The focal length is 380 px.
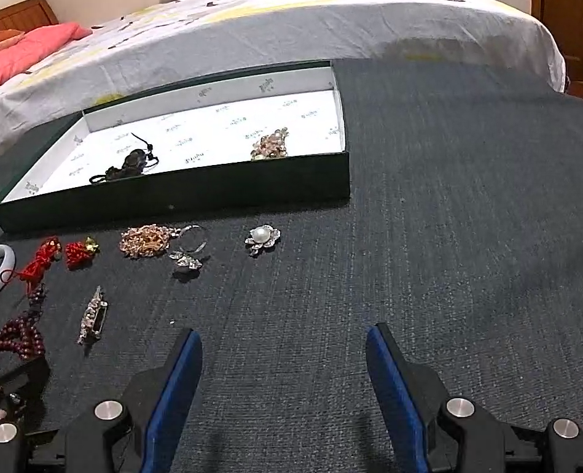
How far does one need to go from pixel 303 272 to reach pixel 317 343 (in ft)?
0.154

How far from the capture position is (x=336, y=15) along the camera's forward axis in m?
0.530

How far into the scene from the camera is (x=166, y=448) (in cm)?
7.3

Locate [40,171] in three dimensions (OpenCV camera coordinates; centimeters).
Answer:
(-28.0, -7.4, 35.1)

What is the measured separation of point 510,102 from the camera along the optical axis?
33.5 centimetres

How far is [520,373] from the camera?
138 millimetres

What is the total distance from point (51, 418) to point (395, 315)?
186 mm

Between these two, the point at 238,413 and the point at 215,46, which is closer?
the point at 238,413

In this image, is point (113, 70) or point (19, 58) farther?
point (19, 58)

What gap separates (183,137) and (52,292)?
0.677 feet

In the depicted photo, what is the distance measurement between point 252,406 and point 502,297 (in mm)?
133

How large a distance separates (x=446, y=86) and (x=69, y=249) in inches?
16.31

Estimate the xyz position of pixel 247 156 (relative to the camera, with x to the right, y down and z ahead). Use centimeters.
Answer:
(-3.7, -6.8, 31.1)

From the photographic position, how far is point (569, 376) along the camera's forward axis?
0.129 m

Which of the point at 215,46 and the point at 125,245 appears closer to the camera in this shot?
the point at 125,245

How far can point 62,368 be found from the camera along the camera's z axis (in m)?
0.175

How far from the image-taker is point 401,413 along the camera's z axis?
0.080 meters

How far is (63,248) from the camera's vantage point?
0.851 ft

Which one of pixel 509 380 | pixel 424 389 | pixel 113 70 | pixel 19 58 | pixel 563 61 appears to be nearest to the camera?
pixel 424 389

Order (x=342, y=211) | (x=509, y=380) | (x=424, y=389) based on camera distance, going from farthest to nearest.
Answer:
(x=342, y=211), (x=509, y=380), (x=424, y=389)

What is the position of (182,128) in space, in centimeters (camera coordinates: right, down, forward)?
(-11.6, -11.6, 38.2)

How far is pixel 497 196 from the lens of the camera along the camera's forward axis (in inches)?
8.98

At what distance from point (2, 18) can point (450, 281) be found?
7.866ft
